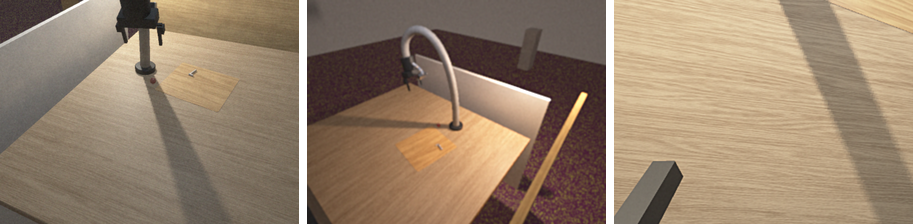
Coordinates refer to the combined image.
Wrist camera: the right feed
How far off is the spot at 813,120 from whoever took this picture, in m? 0.334 meters
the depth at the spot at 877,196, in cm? 36.8 centimeters
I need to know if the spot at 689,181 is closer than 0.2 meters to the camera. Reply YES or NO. NO
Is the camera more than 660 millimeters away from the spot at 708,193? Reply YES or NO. NO
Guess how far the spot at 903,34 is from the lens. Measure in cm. 27.8 centimeters
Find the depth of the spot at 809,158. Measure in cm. 35.7 centimeters
